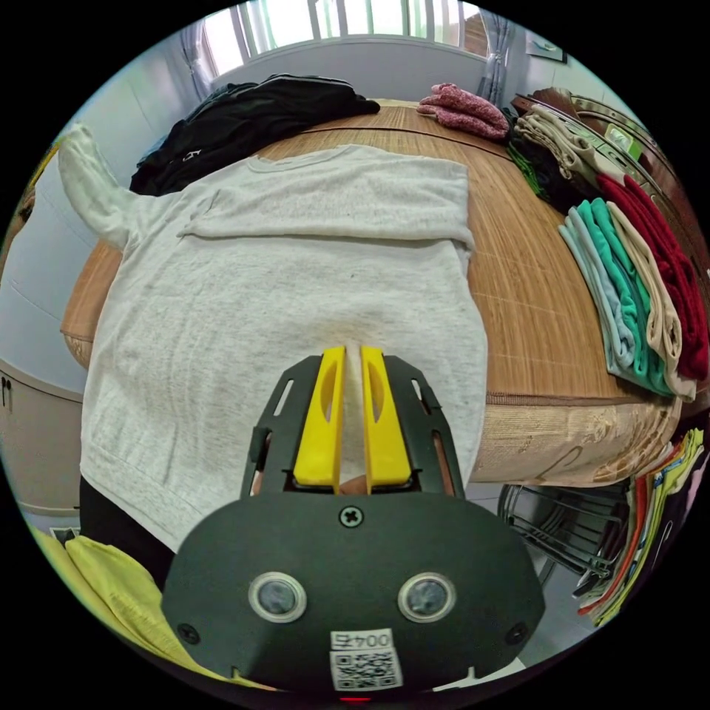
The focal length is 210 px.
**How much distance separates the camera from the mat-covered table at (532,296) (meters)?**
0.202 m

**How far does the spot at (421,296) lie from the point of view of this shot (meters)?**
0.191 m

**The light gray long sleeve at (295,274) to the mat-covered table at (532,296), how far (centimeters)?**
30.0 cm

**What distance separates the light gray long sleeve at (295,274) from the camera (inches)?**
8.5 in

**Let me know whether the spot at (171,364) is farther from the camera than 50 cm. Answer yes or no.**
no

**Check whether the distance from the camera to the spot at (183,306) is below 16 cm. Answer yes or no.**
no

